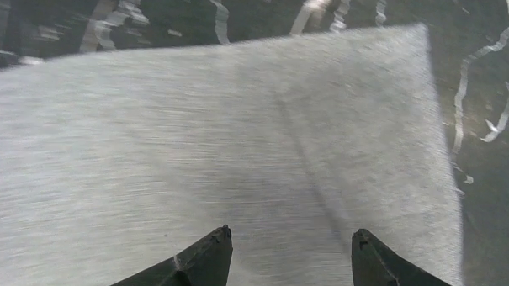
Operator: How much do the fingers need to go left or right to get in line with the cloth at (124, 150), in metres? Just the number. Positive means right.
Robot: -0.085
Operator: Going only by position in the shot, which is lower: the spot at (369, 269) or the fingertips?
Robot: the spot at (369, 269)
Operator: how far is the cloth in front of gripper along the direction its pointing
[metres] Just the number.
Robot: 0.055
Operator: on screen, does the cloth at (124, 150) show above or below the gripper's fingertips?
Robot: above
